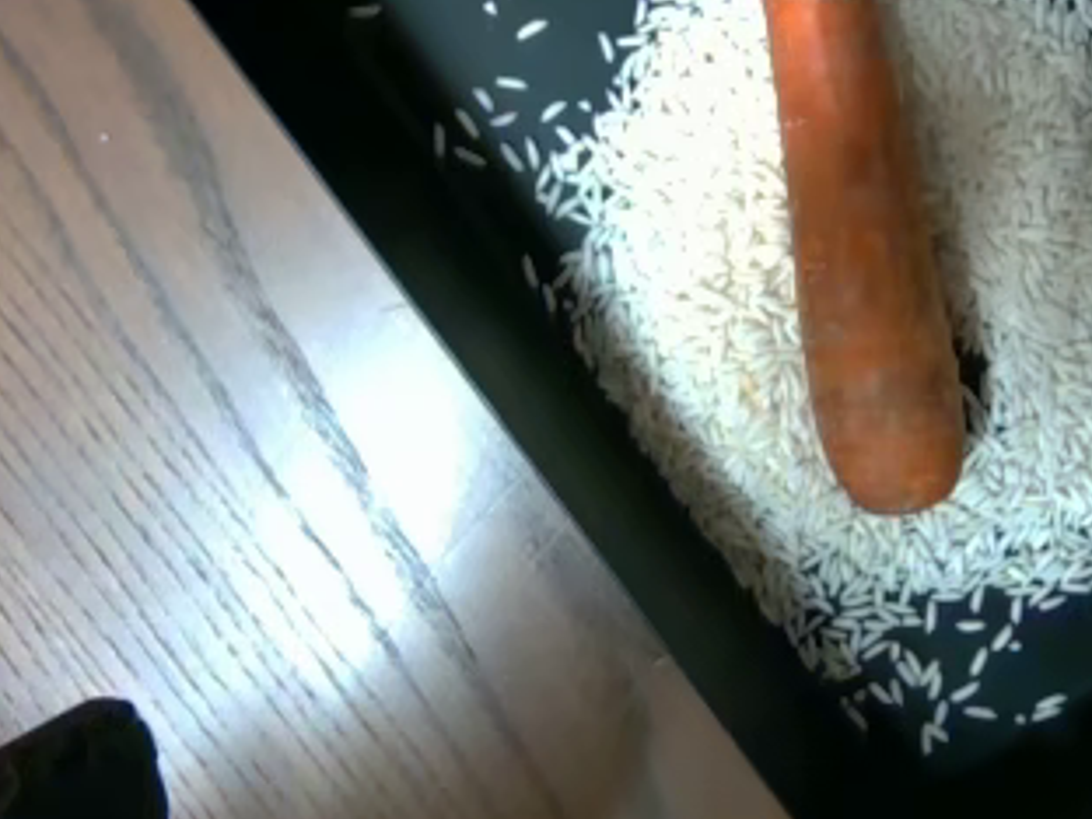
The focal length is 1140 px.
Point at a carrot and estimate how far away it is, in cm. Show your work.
Pixel: (873, 316)
Edges: (786, 161), (911, 144)
Apparent size = sqrt((911 - 786)**2 + (161 - 144)**2) = 126 px
Real size ~ 2.3 cm
Depth = focal length * real size / apparent size = 1140 * 2.3 / 126 = 20.8 cm
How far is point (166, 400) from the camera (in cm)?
25.5
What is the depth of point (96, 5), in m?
0.238
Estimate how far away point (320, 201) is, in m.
0.242
